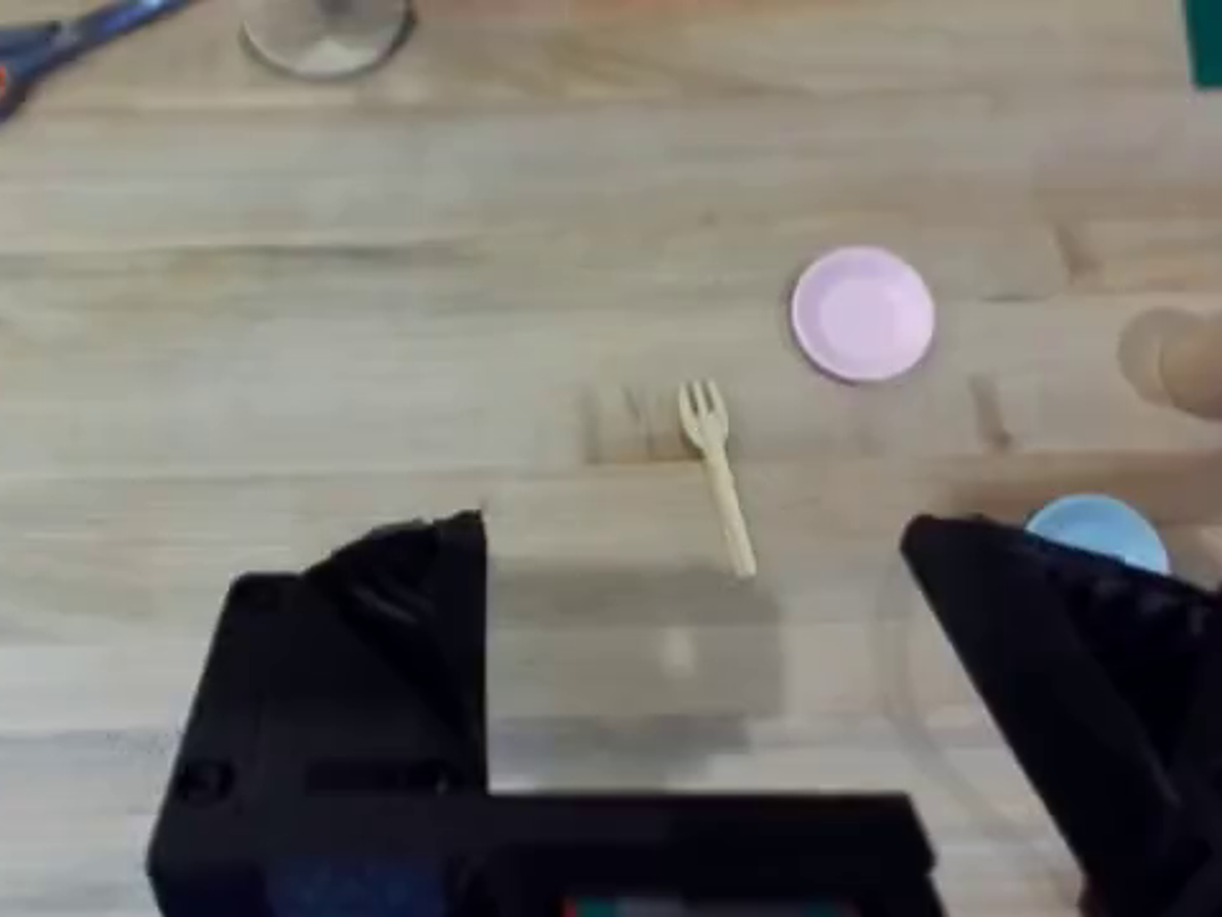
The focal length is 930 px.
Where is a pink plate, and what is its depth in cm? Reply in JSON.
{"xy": [864, 312], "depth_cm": 52.7}
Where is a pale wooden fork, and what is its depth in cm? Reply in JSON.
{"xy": [716, 472], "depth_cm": 51.3}
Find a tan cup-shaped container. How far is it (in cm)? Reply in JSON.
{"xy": [1220, 357], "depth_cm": 48.1}
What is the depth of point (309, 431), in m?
0.521
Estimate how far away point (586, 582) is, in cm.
50.5
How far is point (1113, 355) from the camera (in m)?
0.525
